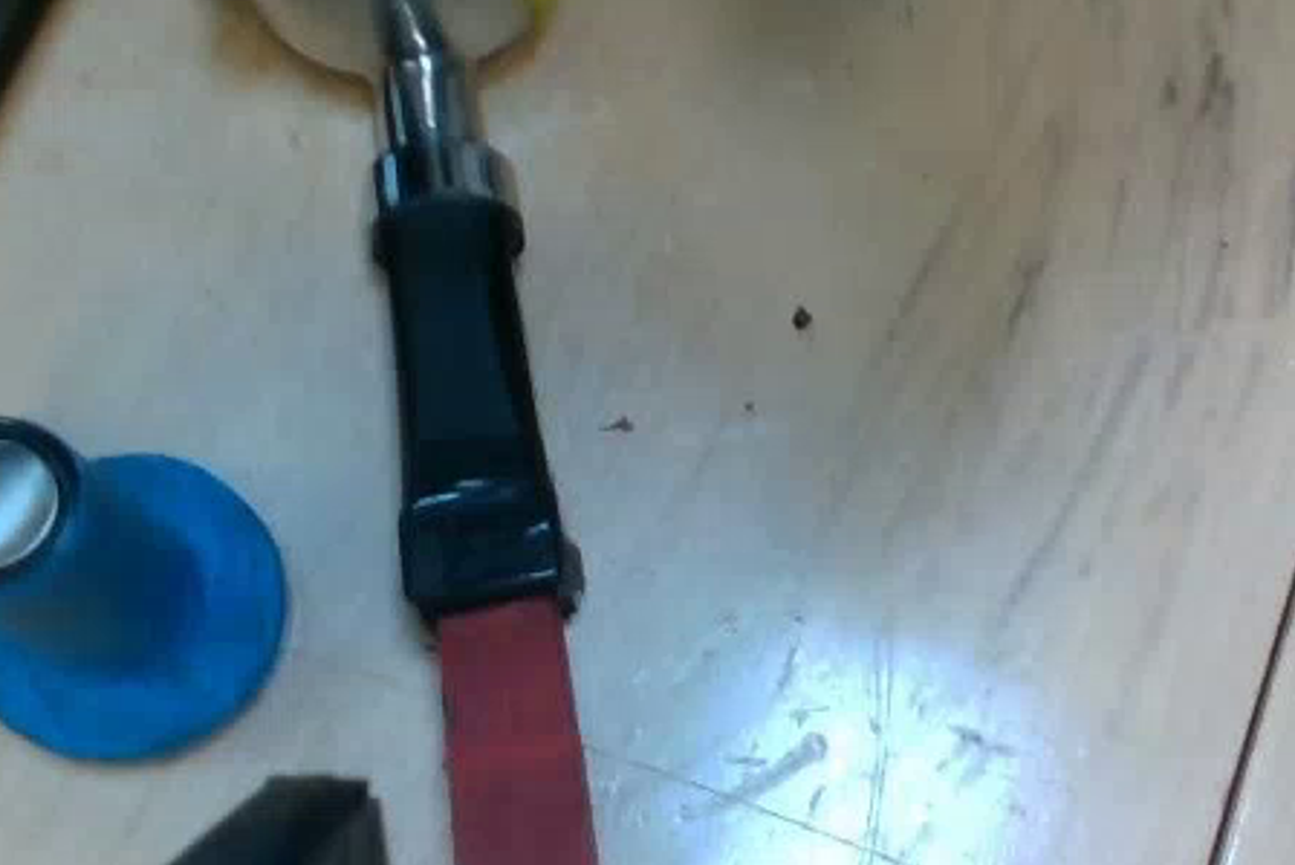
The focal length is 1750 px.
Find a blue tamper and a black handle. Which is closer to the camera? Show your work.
Blue tamper: at (117, 582), depth: about 25.0 cm
Black handle: at (481, 525), depth: about 27.9 cm
Depths: 25.0 < 27.9
Answer: blue tamper
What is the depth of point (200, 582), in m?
0.281
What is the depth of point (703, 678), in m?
0.303
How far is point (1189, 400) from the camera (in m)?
0.325
